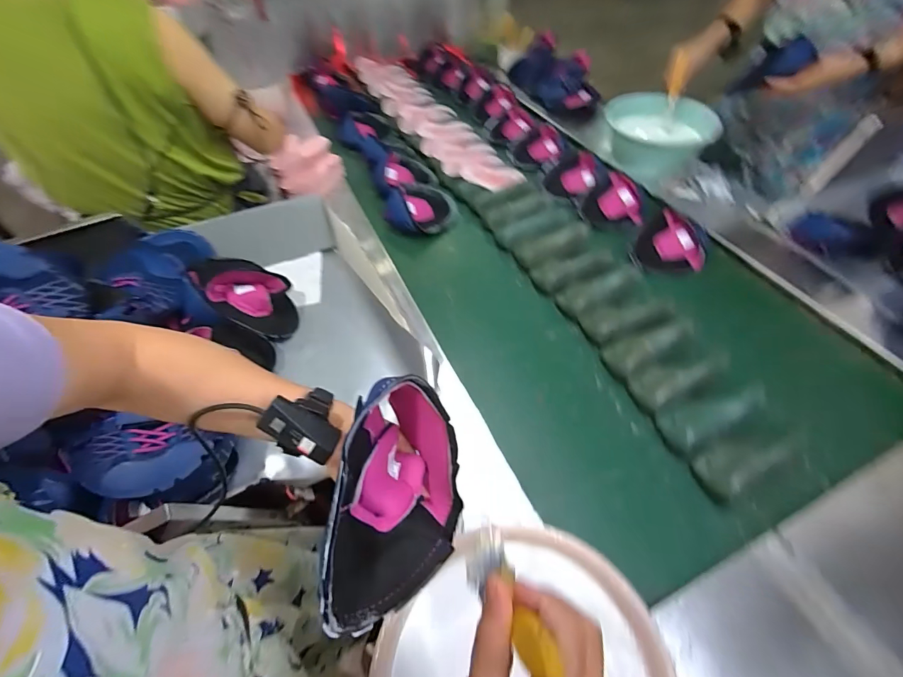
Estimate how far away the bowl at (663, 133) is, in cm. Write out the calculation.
Opposite edges: (606, 123), (722, 123)
Real span ≈ 35.2 cm
Apparent span = 722 - 606 = 116 px
Focal length ≈ 400 px
Depth = focal length · real span / apparent span = 400 · 35.2 / 116 = 121.4 cm
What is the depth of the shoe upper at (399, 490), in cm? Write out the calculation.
Opposite edges: (412, 375), (358, 636)
Real span ≈ 22.6 cm
Apparent span = √((412 - 358)² + (636 - 375)²) = 267 px
Depth = focal length · real span / apparent span = 400 · 22.6 / 267 = 33.9 cm
